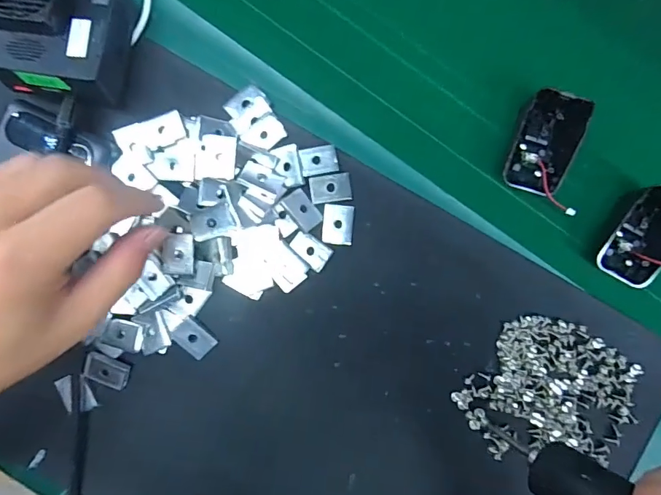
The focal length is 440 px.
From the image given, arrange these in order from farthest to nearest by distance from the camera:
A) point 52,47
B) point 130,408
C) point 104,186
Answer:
point 130,408 > point 52,47 > point 104,186

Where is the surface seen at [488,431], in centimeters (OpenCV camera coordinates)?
(11.5, 13.4, 31.8)

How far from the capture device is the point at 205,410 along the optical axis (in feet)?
1.031

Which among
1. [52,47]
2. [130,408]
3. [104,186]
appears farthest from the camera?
[130,408]

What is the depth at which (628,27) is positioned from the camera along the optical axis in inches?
19.43

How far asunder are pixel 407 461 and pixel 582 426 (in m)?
0.131

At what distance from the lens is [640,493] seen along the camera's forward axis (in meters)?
0.194

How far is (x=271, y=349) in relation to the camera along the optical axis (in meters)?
0.313

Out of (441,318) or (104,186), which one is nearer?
(104,186)

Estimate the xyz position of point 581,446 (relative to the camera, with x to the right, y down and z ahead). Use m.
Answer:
(0.185, 0.146, 0.320)

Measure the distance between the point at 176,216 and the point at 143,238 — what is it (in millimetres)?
79

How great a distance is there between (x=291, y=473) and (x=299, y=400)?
0.167 ft

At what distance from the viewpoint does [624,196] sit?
1.099ft

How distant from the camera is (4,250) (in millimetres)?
167

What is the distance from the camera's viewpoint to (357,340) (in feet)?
1.040

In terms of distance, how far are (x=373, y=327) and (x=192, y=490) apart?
0.175 meters

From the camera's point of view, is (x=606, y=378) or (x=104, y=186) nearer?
(x=104, y=186)

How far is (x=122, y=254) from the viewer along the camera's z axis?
0.209m

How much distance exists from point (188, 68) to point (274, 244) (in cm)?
14.1

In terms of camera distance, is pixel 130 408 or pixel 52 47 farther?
pixel 130 408

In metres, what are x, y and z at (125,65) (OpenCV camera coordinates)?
(-0.136, -0.121, 0.290)

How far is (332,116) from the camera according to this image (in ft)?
1.038
